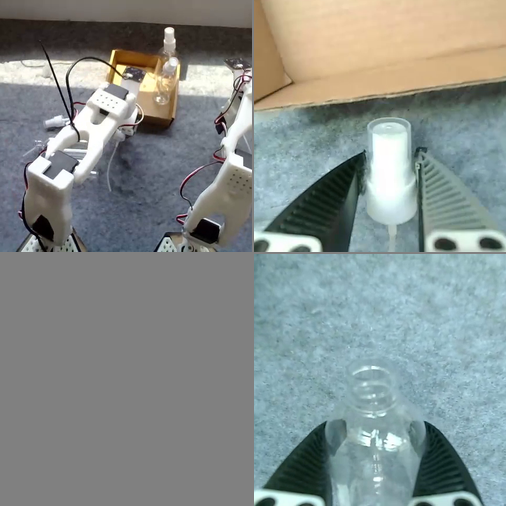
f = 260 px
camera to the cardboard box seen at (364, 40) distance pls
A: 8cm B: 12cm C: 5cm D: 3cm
B
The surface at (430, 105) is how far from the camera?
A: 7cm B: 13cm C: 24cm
B
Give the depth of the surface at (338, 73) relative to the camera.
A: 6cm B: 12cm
B
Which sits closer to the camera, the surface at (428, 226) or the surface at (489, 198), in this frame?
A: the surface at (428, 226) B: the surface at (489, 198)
A
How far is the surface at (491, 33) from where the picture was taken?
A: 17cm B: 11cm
B
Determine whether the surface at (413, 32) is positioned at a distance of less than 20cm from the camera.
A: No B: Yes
B
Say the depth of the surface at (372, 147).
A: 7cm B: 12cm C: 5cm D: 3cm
B
